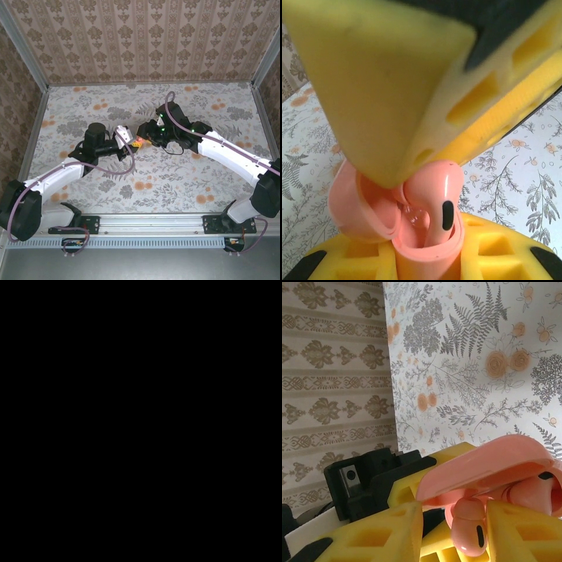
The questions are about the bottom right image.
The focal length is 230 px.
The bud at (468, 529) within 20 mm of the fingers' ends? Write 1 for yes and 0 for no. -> 1
